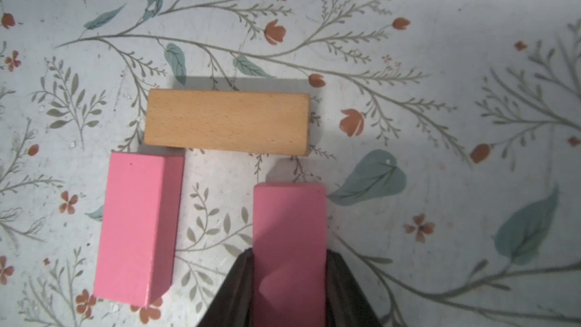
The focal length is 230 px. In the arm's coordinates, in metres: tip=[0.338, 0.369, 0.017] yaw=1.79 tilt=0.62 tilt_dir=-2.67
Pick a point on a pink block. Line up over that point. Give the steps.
Pink block: at (291, 218)
Where the gripper would land: (293, 265)
Error right in the picture ≈ 0.001 m
Error up in the picture ≈ 0.020 m
Picture right, in the arm's axes = (cos(yaw), sin(yaw)) = (cos(1.79), sin(1.79)) = (-0.217, 0.976)
Picture up, in the arm's axes = (-sin(yaw), cos(yaw)) = (-0.976, -0.217)
Move = error right × picture right + error up × picture up = 0.001 × (-0.217, 0.976) + 0.020 × (-0.976, -0.217) = (-0.020, -0.003) m
Goal = tip + move = (0.338, 0.369) + (-0.020, -0.003) = (0.318, 0.366) m
Distance to move = √((-0.020)² + (-0.003)²) = 0.02022 m
Lined up already (within 0.02 m)? 0.02022 ≥ 0.02, so no
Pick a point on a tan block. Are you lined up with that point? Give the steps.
Tan block: at (227, 122)
Where the gripper would land: (293, 265)
Error right in the picture ≈ -0.028 m
Error up in the picture ≈ 0.055 m
Picture right, in the arm's axes = (cos(yaw), sin(yaw)) = (cos(1.79), sin(1.79)) = (-0.217, 0.976)
Picture up, in the arm's axes = (-sin(yaw), cos(yaw)) = (-0.976, -0.217)
Move = error right × picture right + error up × picture up = -0.028 × (-0.217, 0.976) + 0.055 × (-0.976, -0.217) = (-0.048, -0.039) m
Goal = tip + move = (0.338, 0.369) + (-0.048, -0.039) = (0.290, 0.330) m
Distance to move = √((-0.048)² + (-0.039)²) = 0.062 m
Lined up (within 0.02 m)? 0.062 ≥ 0.02, so no
